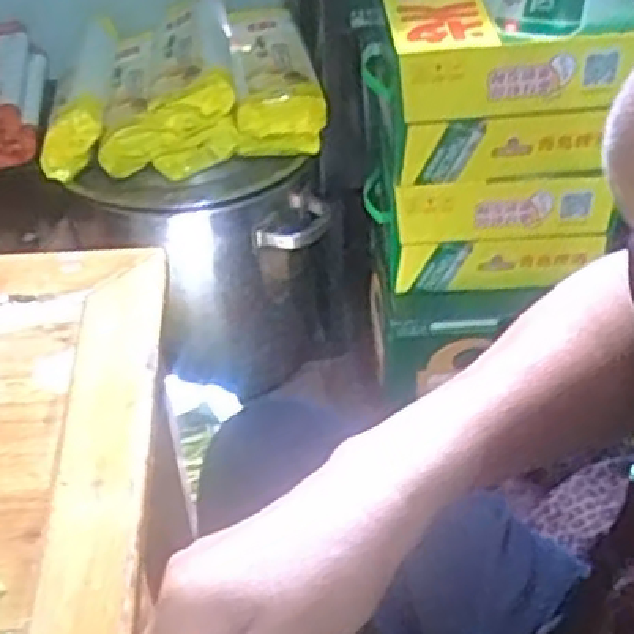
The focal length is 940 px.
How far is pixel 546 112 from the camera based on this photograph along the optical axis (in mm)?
1070

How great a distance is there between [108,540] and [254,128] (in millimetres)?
782

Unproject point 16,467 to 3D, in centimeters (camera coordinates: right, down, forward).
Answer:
(-17.6, 8.8, 55.1)

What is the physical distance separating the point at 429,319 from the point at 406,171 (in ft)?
0.696

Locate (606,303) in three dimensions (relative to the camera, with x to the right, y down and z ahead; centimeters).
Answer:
(13.9, -0.6, 45.0)

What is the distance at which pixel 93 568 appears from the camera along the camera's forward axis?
0.500 metres

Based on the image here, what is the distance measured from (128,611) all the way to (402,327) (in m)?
0.780

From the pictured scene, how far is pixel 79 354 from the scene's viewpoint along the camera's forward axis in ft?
1.994

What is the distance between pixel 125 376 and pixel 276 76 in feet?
2.428

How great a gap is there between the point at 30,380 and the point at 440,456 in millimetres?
328

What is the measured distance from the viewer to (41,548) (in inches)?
20.12

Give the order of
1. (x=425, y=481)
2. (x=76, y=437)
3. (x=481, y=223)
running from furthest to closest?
1. (x=481, y=223)
2. (x=76, y=437)
3. (x=425, y=481)

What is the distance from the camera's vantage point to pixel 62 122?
3.827 feet

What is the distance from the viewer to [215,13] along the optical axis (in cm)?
133.4

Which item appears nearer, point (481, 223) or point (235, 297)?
point (481, 223)

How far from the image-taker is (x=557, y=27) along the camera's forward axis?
1037 millimetres

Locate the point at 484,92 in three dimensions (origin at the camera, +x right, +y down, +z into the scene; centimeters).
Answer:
(18.5, -24.7, 103.9)

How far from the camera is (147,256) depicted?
693 millimetres

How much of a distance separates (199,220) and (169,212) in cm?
4.2

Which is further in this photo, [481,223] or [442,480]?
[481,223]

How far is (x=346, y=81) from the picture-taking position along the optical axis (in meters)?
1.313

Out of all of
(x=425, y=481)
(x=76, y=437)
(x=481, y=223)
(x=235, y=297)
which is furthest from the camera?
(x=235, y=297)
